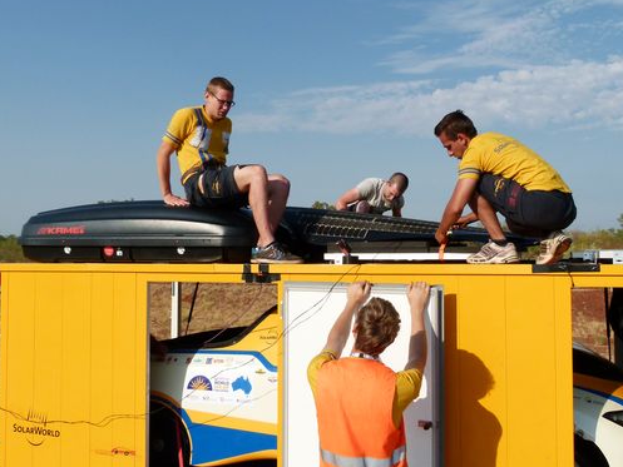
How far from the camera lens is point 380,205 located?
20.2ft

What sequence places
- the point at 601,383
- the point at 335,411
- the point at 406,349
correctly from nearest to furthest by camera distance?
the point at 335,411
the point at 406,349
the point at 601,383

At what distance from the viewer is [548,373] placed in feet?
12.0

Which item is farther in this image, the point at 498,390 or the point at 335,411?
the point at 498,390

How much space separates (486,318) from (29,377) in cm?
359

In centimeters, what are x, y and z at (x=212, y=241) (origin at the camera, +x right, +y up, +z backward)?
(-69, -5, -467)

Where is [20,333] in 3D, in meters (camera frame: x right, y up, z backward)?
(-2.29, -0.79, -5.34)

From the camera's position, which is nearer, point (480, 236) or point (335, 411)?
point (335, 411)

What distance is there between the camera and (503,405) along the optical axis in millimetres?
3752

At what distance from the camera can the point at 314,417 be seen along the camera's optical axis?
4.06m

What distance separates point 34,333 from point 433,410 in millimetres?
3260

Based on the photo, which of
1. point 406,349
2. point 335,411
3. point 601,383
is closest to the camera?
point 335,411

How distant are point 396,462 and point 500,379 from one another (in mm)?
1086

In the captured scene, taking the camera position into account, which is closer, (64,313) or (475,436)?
(475,436)

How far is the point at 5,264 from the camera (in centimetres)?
538

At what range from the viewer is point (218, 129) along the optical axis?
5103 millimetres

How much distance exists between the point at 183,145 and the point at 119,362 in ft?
5.44

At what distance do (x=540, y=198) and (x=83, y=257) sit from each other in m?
3.39

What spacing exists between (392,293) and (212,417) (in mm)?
1892

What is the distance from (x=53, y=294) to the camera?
5.21 m

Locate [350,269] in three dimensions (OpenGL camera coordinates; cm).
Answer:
(25, -23, -416)

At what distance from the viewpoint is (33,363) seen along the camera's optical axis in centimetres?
526

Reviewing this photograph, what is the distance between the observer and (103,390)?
4.94 meters
